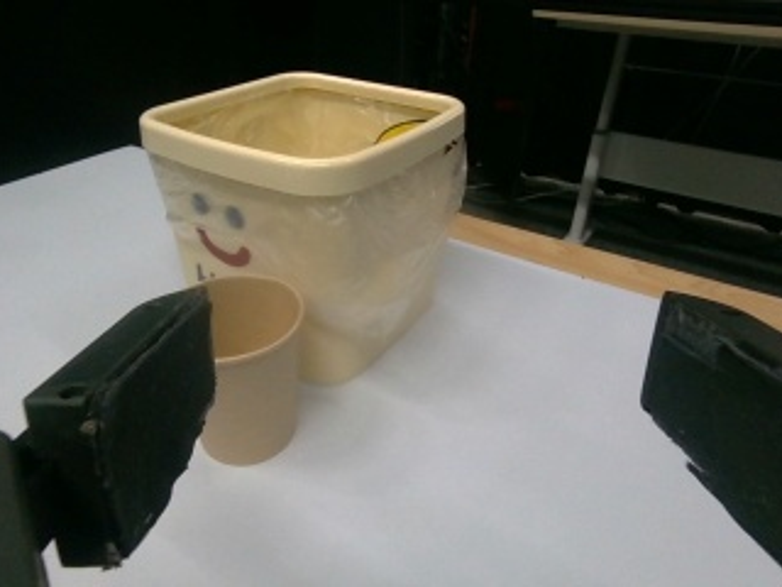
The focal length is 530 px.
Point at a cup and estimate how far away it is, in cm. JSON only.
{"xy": [252, 368], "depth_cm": 24.2}
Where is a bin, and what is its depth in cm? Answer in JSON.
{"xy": [323, 209], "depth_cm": 25.9}
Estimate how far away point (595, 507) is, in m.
0.268
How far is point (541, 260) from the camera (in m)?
0.512
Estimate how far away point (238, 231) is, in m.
0.296
